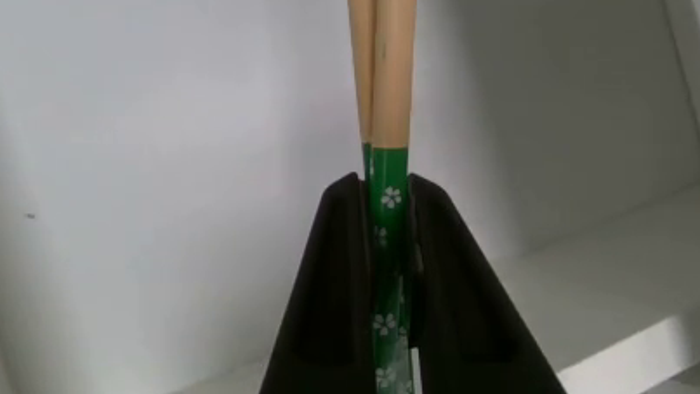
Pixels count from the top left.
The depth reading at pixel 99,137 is 25.2 cm.
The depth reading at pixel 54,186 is 24.6 cm.
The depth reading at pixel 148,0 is 25.9 cm.
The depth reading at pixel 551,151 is 30.9 cm.
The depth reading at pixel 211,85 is 26.6 cm.
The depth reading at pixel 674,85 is 32.0 cm.
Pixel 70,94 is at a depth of 24.9 cm.
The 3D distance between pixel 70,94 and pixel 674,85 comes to 31.4 cm.
